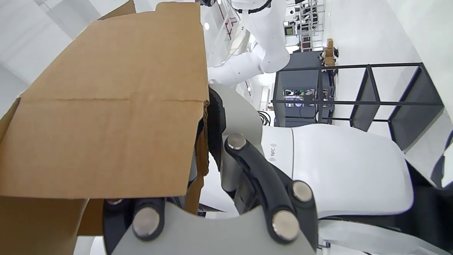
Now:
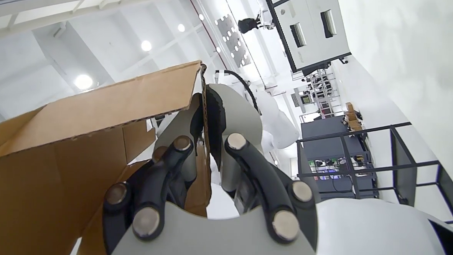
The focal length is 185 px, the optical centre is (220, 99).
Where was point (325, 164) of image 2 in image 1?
[293, 93]
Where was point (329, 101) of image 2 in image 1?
[311, 35]
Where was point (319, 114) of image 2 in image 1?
[299, 47]
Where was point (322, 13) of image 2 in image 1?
out of view
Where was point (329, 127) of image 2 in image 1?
[305, 61]
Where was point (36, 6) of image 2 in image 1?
out of view
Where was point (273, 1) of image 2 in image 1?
out of view
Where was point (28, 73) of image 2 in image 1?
out of view
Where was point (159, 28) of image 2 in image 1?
out of view
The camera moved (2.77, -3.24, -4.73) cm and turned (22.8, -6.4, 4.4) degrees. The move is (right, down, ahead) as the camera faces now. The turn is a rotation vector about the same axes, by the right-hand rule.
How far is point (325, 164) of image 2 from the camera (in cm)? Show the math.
In image 1: (293, 93)
Lens distortion: small
Corrected for the turn = (293, 93) rotated by (-22.8, 6.4, -4.4) degrees = (326, 164)
Shift in x = 326 - 325 = 1 px, too small to triangulate
Depth by eye ≈ 460.0 cm
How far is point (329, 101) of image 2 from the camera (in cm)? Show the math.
In image 1: (311, 35)
Lens distortion: small
Corrected for the turn = (311, 35) rotated by (-22.8, 6.4, -4.4) degrees = (329, 102)
Shift in y = 102 - 101 = 1 px, too small to triangulate
Depth by eye ≈ 621.4 cm
